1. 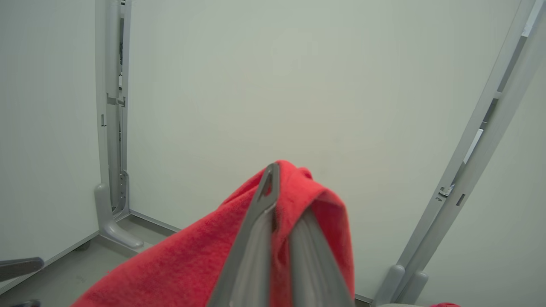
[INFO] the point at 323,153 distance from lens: 0.58 m
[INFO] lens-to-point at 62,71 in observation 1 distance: 0.45 m
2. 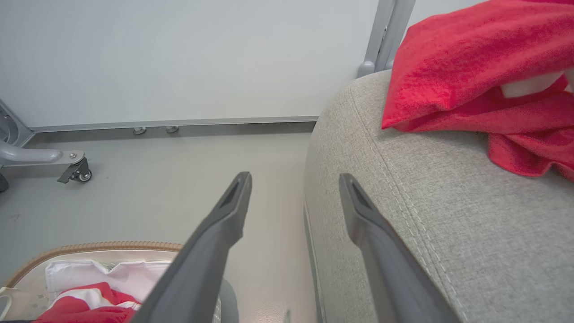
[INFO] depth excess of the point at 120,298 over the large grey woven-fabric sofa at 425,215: 0.18 m
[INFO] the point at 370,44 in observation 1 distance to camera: 0.48 m
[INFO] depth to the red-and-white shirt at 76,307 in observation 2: 0.27 m
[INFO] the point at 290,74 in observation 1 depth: 0.54 m
